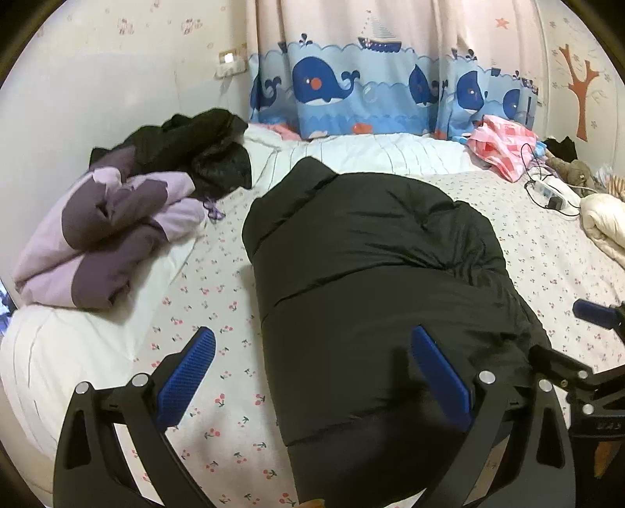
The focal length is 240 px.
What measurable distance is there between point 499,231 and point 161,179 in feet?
2.358

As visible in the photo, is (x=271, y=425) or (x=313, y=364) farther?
(x=271, y=425)

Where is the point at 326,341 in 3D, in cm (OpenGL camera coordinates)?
(0.9, -4.9, -14.7)

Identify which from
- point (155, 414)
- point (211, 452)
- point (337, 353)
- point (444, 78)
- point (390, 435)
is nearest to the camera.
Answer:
point (155, 414)

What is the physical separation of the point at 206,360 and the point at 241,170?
2.290 feet

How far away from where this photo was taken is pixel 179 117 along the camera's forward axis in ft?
1.995

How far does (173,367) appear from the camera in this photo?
73 mm

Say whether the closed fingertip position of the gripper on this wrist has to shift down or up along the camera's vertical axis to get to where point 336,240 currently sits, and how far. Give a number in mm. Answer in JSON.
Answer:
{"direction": "up", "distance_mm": 53}

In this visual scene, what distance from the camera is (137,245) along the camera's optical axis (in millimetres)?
291

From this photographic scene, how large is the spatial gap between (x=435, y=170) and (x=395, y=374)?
79.1 centimetres

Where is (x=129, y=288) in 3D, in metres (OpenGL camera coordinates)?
(-0.249, -0.035, -0.260)

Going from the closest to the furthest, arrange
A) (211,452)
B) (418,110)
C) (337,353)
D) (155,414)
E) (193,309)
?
(155,414), (337,353), (211,452), (193,309), (418,110)

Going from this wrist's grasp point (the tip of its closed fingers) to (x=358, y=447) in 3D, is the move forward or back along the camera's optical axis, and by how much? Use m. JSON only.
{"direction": "back", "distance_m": 0.034}

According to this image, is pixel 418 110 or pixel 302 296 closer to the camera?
pixel 302 296

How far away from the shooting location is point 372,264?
18.2cm

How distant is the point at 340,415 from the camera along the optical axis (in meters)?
0.113

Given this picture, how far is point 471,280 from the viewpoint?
164 mm

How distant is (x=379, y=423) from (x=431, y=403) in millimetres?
28

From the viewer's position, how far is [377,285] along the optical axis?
0.533ft

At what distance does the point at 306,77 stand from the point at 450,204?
0.908 metres

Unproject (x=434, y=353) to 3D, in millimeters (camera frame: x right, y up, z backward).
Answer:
(49, -36, -83)

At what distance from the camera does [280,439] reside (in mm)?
187

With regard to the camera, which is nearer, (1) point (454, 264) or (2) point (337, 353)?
(2) point (337, 353)

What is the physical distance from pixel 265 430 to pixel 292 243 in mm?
190

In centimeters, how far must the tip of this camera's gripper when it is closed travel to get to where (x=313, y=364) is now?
3.0

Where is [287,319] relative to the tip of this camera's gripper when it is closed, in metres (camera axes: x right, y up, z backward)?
(-0.018, -0.007, -0.047)

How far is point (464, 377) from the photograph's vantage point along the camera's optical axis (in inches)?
2.53
